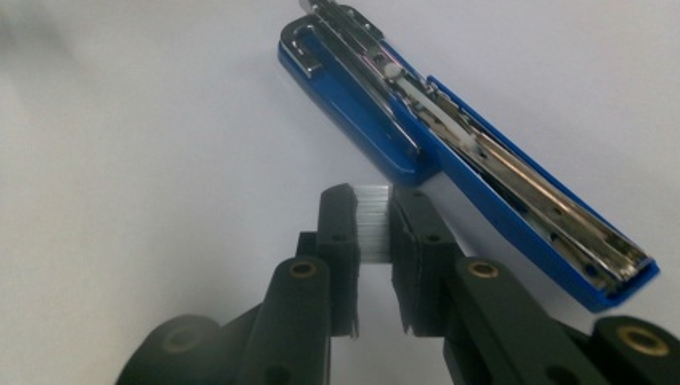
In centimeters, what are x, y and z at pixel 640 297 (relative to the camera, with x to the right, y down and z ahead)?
(12.0, 4.2, 13.8)

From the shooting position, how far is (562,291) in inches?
5.55

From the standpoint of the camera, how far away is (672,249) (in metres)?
0.146

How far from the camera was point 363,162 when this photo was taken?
18.0 centimetres

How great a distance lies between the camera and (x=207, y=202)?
0.176 meters

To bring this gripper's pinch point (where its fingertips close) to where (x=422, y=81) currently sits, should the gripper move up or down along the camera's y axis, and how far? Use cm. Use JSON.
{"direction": "up", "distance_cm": 5.8}

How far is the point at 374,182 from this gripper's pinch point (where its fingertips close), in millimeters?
63

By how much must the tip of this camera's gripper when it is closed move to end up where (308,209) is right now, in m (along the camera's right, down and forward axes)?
(-0.024, 0.002, 0.057)

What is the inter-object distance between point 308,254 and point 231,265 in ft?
0.301

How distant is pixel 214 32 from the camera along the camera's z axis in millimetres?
244

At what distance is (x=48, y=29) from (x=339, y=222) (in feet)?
1.025

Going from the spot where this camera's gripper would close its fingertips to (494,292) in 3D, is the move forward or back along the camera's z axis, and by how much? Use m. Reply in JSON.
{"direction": "back", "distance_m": 0.050}

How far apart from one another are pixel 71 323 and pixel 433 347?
6.13 inches

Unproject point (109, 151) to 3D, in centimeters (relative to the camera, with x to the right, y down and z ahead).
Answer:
(-13.2, -2.3, 19.9)

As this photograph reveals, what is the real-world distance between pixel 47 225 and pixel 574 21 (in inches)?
12.91

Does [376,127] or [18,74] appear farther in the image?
[18,74]

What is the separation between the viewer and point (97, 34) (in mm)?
255

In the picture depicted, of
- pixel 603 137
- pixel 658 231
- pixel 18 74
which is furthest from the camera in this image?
pixel 18 74

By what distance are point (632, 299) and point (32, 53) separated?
1.254 feet

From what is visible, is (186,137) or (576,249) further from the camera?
(186,137)

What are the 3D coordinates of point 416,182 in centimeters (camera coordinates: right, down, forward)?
(3.7, -0.5, 16.8)

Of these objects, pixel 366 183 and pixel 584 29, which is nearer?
pixel 366 183

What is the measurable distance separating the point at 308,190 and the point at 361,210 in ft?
0.270

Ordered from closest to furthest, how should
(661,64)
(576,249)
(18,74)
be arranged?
(576,249), (661,64), (18,74)

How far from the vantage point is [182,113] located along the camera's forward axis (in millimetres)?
208

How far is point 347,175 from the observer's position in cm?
17.7

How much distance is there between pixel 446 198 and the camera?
16.6 cm
